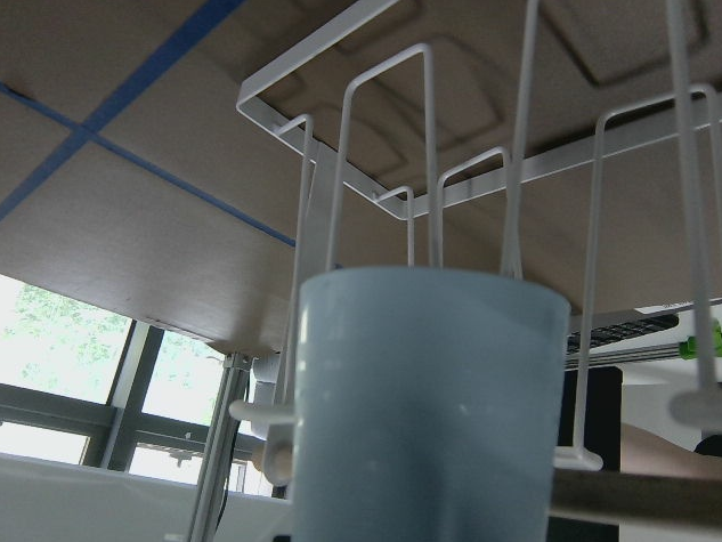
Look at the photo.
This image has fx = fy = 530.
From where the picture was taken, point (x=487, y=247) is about 39 centimeters away.
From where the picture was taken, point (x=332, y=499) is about 11 centimeters away.
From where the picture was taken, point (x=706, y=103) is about 23 centimeters away.
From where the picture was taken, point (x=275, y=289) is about 53 centimeters away.
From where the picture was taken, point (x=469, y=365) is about 10 centimeters away.
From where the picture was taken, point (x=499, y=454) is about 10 centimeters away.
